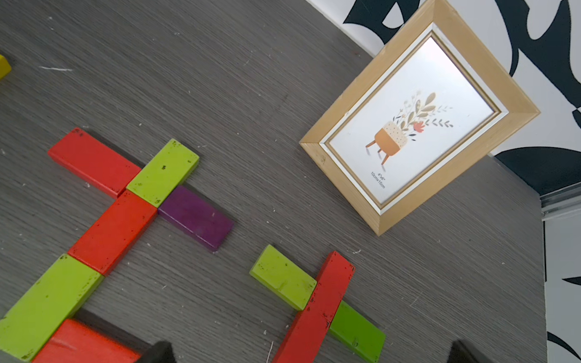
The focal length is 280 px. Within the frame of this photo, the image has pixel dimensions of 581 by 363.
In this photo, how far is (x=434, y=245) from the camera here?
36.3cm

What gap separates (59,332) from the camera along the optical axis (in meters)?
0.203

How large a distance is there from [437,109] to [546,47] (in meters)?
0.274

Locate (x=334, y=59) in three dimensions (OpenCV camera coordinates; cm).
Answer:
(7.0, -17.4, 43.7)

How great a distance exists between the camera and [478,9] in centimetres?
39.6

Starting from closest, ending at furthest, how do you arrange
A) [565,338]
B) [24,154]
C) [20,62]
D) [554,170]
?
[24,154] → [20,62] → [565,338] → [554,170]

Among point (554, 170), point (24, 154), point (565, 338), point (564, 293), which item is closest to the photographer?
point (24, 154)

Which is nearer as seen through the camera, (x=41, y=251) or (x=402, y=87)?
(x=41, y=251)

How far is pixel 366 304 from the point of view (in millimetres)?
296

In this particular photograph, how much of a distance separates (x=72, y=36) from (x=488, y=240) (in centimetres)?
57.5

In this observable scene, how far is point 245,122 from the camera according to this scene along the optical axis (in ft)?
1.103

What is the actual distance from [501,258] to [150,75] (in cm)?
52.5

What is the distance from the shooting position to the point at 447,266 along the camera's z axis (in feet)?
1.170

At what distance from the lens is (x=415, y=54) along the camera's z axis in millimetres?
271

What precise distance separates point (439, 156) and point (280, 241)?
0.185m

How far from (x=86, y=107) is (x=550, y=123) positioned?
645 mm

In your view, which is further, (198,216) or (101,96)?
(101,96)

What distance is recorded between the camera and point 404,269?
0.330 metres

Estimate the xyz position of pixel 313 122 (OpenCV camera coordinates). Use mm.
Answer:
(31, -71, 370)

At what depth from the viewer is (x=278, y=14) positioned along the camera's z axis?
0.436 meters

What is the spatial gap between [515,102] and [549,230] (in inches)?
16.78

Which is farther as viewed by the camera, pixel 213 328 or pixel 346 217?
pixel 346 217

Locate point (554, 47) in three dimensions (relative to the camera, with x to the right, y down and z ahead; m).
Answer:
(0.381, -0.180, 0.378)
